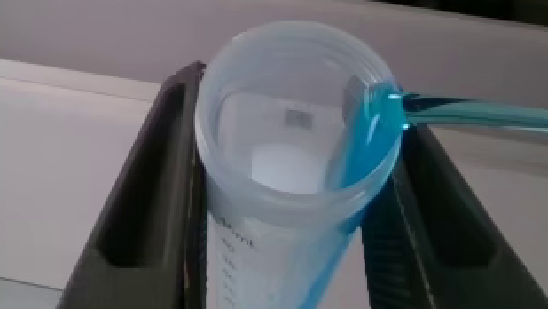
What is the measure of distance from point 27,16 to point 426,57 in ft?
2.445

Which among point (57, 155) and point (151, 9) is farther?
point (151, 9)

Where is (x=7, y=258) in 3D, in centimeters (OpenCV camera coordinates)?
(-52.9, 20.6, 111.3)

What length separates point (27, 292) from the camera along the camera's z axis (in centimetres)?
115.6

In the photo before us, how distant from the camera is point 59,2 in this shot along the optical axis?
102.3 centimetres

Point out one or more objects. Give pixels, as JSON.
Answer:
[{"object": "tube", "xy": [275, 233]}]

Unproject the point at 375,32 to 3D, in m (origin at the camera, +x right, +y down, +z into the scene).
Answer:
(0.174, -0.213, 1.007)

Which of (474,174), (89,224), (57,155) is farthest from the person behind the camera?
(89,224)

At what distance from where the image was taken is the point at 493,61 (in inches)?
40.14

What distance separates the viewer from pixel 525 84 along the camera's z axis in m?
1.039

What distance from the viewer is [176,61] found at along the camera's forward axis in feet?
3.515

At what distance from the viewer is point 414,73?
41.17 inches

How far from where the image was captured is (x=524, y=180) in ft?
2.689

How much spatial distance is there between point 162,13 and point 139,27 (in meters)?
0.055

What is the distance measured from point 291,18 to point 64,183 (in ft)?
1.596

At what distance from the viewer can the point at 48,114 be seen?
85.2cm

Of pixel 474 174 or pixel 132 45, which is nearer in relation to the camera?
pixel 474 174

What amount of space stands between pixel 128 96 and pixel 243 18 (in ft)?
0.963
